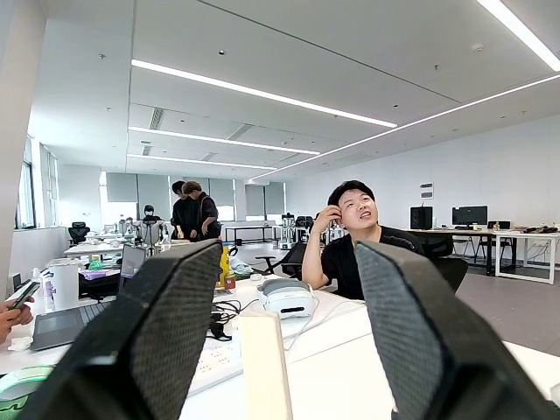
1. Please estimate how far pixel 247,276 lies from pixel 76,299. Report lengths in centimeters. Roughly is fine.
70 cm
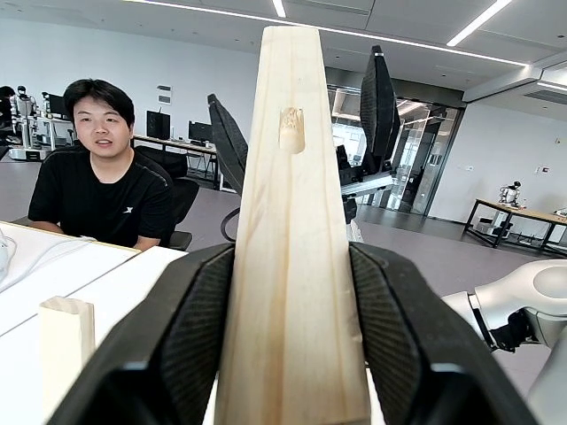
2. Please estimate how far pixel 319,320 lies from pixel 389,329. Report lengths in centimeters. Roughly is fine.
2 cm
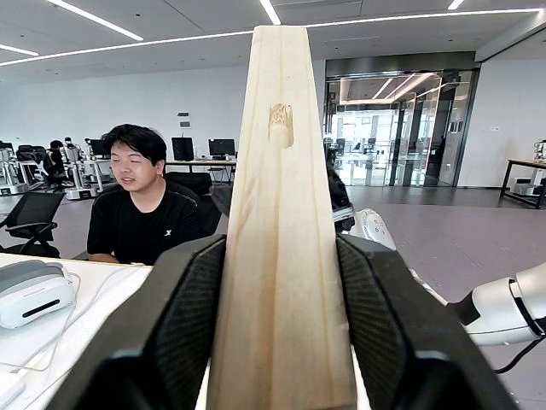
3. Please estimate how far pixel 287,207 lies from pixel 78,363. Report lengths in centimeters. Roughly is fine.
7 cm
